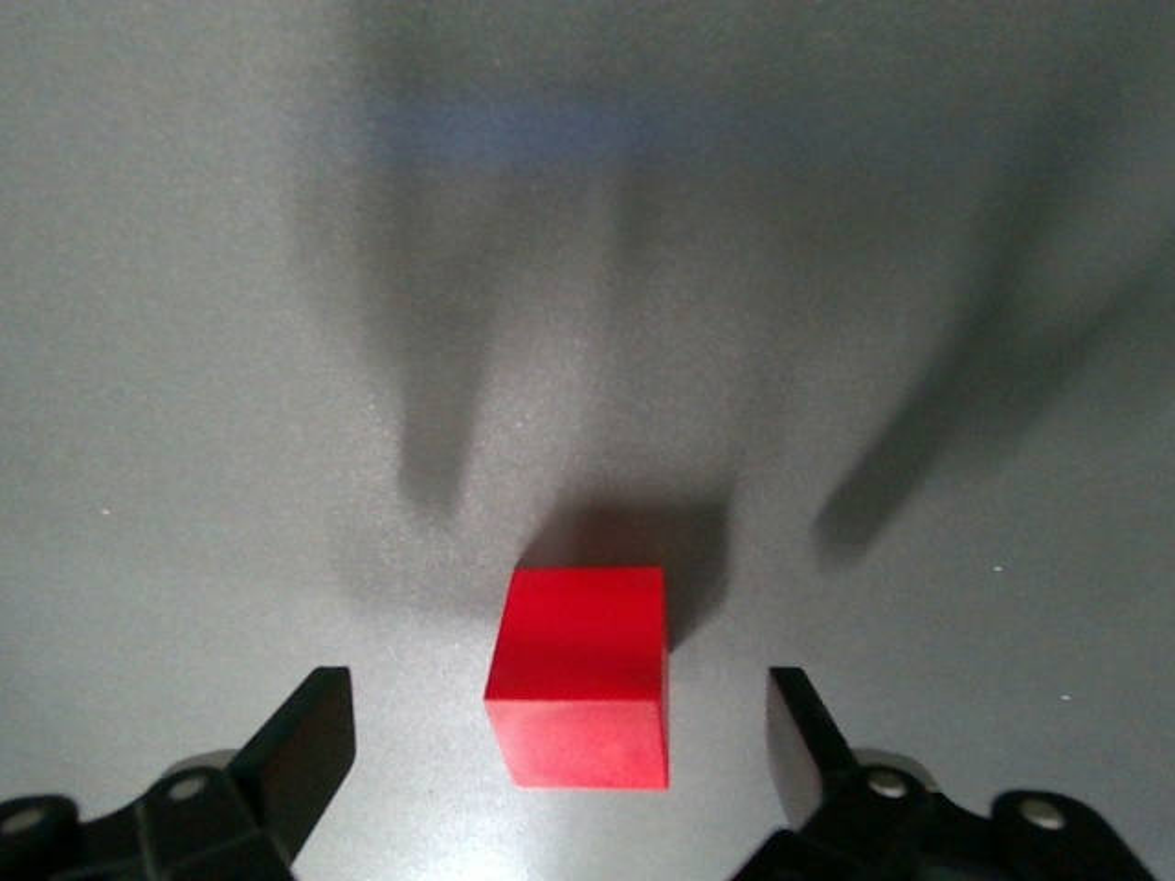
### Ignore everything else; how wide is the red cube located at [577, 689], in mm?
35 mm

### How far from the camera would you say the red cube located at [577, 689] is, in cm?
Looks like 13.7 cm.

